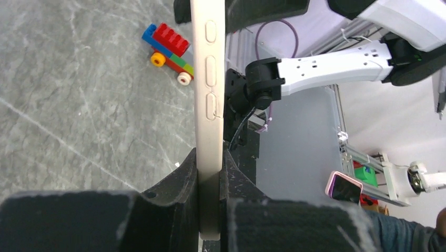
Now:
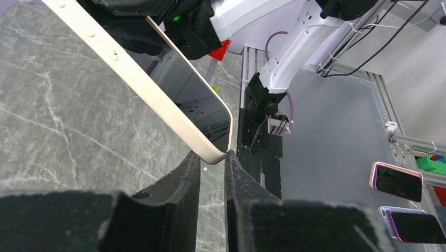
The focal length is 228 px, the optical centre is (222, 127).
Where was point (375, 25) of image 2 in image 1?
[364, 39]
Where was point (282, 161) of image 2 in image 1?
[258, 163]
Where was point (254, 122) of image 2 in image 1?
[235, 113]
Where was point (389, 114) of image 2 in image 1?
[341, 123]
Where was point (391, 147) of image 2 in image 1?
[340, 156]
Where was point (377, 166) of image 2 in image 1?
[335, 176]
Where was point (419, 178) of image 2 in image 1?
[360, 188]
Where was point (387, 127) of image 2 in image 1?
[340, 137]
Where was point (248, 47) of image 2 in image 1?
hidden
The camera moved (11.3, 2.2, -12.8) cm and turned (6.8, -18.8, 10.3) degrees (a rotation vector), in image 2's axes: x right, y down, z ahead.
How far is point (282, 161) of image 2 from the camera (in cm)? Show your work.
Match in image 1: (258, 163)
Lens distortion: small
Corrected for the turn = (258, 163) rotated by (-6.8, 18.8, -10.3) degrees = (354, 182)
Parallax in x = 354 - 282 = 72 px
Pixels from centre = 354 - 222 = 132 px
Depth = (focal length * move right - pixels from centre * move ahead) / parallax = (228 * 11.3 - 132 * (-12.8)) / 72 = (2576.4 - (-1689.6)) / 72 = 4266 / 72 = 59.2 cm
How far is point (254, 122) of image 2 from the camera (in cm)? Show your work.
Match in image 1: (235, 113)
Lens distortion: small
Corrected for the turn = (235, 113) rotated by (-6.8, 18.8, -10.3) degrees = (314, 131)
Parallax in x = 314 - 254 = 60 px
Pixels from centre = 314 - 222 = 92 px
Depth = (focal length * move right - pixels from centre * move ahead) / parallax = (228 * 11.3 - 92 * (-12.8)) / 60 = (2576.4 - (-1177.6)) / 60 = 3754 / 60 = 62.6 cm
